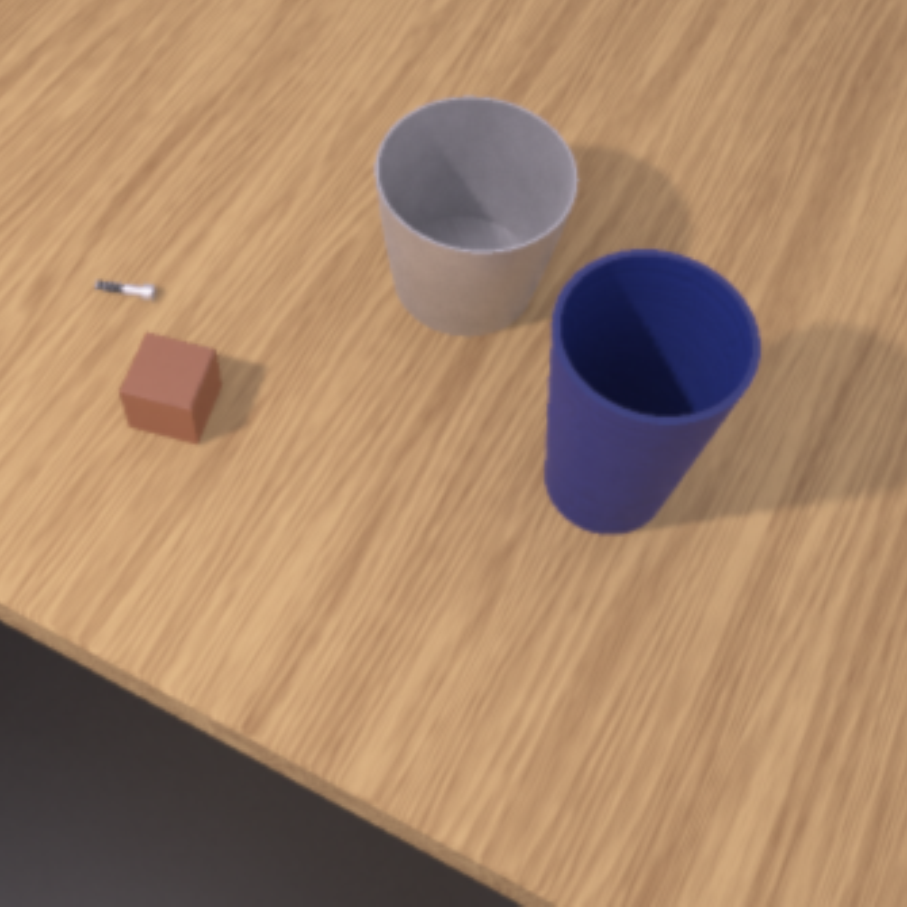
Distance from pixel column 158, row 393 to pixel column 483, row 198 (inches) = 7 inches
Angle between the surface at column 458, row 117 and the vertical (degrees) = 5 degrees
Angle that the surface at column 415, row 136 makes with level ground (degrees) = 84 degrees
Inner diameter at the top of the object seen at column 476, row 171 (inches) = 3 inches
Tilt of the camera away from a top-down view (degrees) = 29 degrees
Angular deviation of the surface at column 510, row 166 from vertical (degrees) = 7 degrees
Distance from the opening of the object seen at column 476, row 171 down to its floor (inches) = 3 inches
